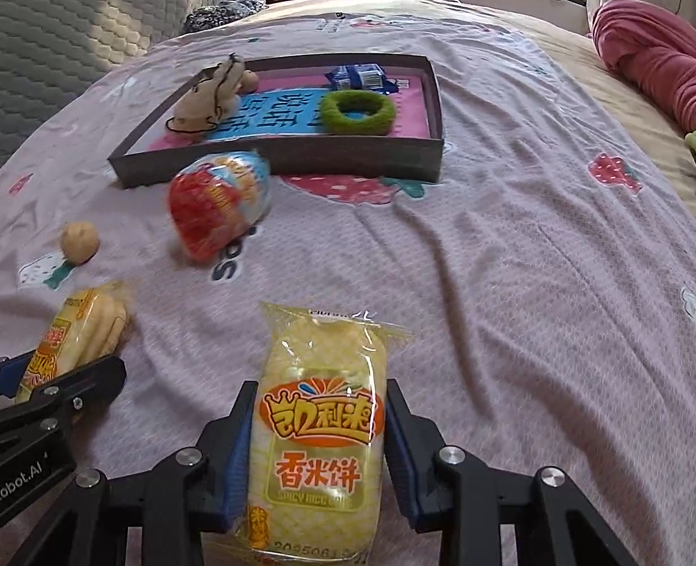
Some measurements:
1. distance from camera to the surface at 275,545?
about 69 millimeters
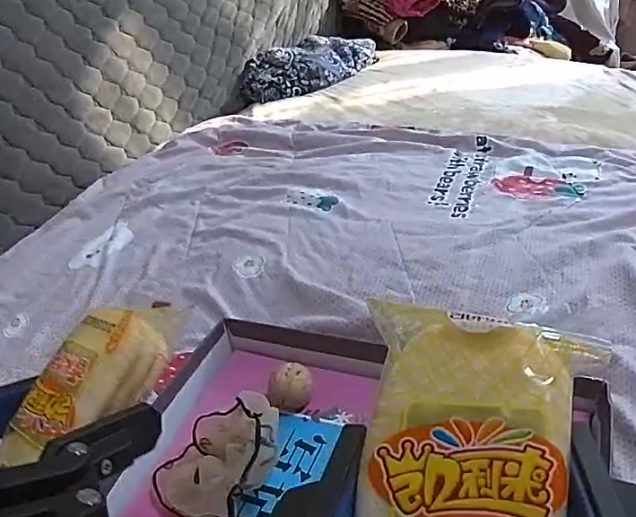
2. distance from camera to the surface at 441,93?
about 1094 millimeters
